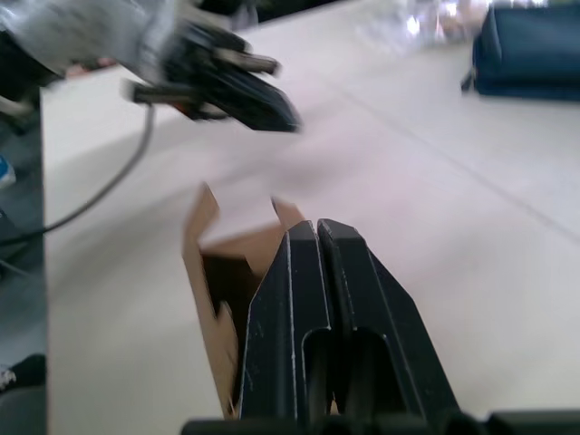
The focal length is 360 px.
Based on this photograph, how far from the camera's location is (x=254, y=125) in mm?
250

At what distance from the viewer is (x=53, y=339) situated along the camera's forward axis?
0.245 metres

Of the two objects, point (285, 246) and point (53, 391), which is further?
point (53, 391)

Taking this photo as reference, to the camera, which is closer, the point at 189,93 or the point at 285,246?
the point at 285,246

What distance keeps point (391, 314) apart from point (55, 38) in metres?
0.286

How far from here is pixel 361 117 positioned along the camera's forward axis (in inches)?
15.69

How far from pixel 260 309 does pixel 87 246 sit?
0.963 ft

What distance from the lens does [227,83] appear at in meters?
0.237

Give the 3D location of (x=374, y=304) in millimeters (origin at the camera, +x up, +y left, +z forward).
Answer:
(-16, -15, 64)

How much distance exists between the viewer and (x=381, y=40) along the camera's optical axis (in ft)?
1.718

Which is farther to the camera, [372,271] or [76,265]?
[76,265]

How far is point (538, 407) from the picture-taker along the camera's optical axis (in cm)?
18.0

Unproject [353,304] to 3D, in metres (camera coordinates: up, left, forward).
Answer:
(-0.016, -0.011, 0.063)

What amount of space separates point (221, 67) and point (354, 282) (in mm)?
212

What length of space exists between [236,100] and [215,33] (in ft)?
0.160

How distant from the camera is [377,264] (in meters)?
0.072

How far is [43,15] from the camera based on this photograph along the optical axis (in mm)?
232

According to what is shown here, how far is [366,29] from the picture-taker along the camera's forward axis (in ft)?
1.800

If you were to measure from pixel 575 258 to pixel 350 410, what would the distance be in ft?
0.838

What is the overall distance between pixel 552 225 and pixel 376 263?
0.262 metres

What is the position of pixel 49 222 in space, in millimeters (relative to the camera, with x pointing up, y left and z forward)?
(-8, 226, 330)
